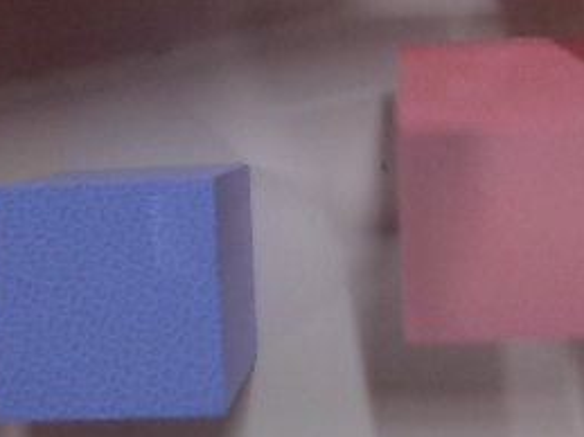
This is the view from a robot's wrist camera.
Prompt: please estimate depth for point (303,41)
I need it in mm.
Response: Point (303,41) sits about 321 millimeters away.

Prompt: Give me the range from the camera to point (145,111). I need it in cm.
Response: 33.0 centimeters from the camera.

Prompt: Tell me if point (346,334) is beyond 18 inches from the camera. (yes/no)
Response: no

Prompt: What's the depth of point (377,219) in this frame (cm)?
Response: About 32.6 centimeters from the camera.

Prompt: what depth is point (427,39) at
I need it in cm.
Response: About 31.6 centimeters from the camera.

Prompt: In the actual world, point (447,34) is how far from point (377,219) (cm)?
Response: Around 6.1 centimeters, point to point.

